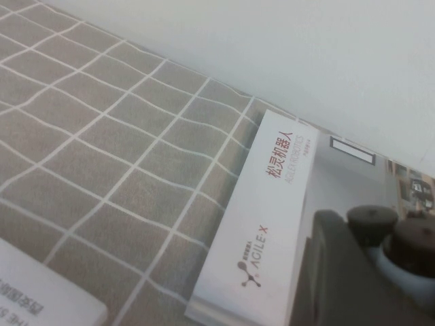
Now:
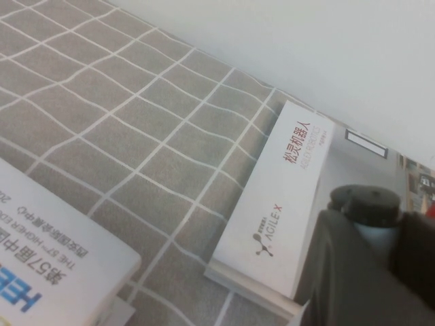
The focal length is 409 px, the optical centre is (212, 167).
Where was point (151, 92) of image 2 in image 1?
[120, 110]
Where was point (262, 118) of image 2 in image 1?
[241, 130]
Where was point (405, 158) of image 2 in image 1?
[394, 163]
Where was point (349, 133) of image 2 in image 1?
[334, 140]
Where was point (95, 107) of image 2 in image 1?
[57, 131]
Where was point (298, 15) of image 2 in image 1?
[273, 19]
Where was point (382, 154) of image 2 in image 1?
[370, 161]
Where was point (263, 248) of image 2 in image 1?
[249, 278]
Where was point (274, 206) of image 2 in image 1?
[260, 228]
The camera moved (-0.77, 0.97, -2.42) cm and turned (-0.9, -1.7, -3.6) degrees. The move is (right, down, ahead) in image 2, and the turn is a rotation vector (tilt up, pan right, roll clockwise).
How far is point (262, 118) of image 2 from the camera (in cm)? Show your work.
Same point in image 1: (241, 130)
Lens distortion: small
With the camera's turn undone = (241, 130) rotated by (0.9, 1.7, 3.6) degrees = (256, 126)
Parallax in y = 126 − 118 = 8 px, too small to triangulate
Depth by eye ≈ 37.3 cm
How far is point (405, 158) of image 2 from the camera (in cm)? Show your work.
Same point in image 1: (394, 163)
Lens distortion: small
With the camera's turn undone = (394, 163) rotated by (0.9, 1.7, 3.6) degrees = (409, 168)
Parallax in y = 168 − 158 = 10 px
Pixels from centre = 168 − 167 = 1 px
Depth = (focal length × move down − pixels from centre × move ahead) ÷ parallax = (409 × 0.97 − 1 × (-2.42)) ÷ 10 = (396.73 − (-2.42)) ÷ 10 = 399.15 ÷ 10 = 39.9 cm
